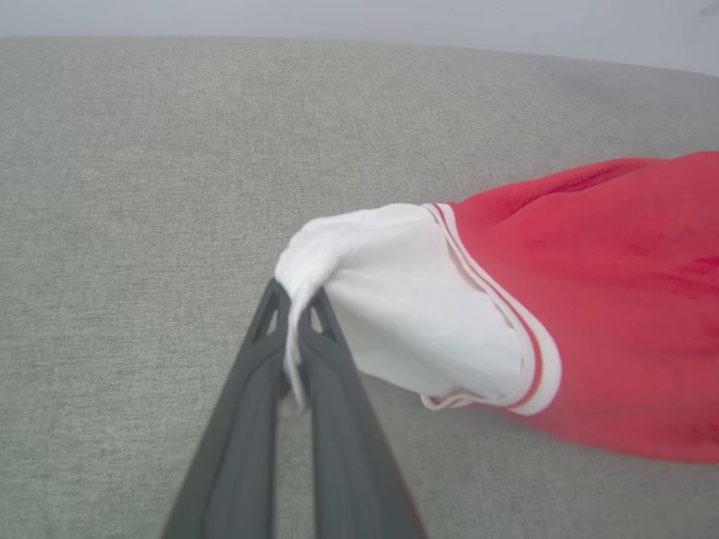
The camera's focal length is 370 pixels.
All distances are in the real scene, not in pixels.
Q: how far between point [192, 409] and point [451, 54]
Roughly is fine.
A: Looks like 40 centimeters.
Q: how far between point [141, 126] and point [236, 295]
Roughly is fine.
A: Looks like 16 centimeters.
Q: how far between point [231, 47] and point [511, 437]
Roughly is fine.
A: Looks like 37 centimeters.
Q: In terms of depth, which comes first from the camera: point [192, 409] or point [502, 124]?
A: Point [192, 409] sits closer.
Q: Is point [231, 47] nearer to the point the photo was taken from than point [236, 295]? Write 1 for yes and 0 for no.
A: 0
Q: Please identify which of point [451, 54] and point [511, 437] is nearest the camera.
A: That would be point [511, 437].
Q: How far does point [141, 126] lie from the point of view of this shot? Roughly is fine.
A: Maybe 24 centimeters.
